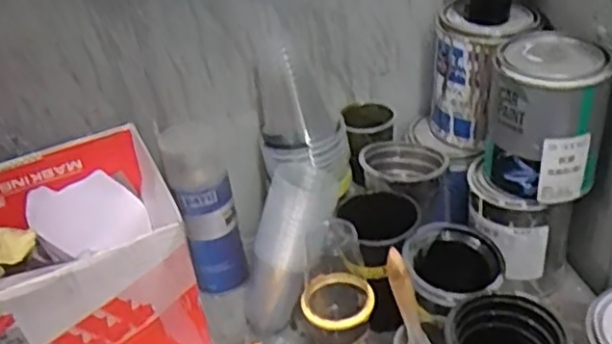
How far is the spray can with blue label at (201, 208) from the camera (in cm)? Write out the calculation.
Opposite edges: (181, 124), (230, 291)
Real size ≈ 19.2 cm
Size in the image = √((230 - 181)² + (291 - 124)²) = 174 px
Focal length ≈ 700 px
Distance from the camera = focal length × real size / size in the image = 700 × 19.2 / 174 = 77.2 cm
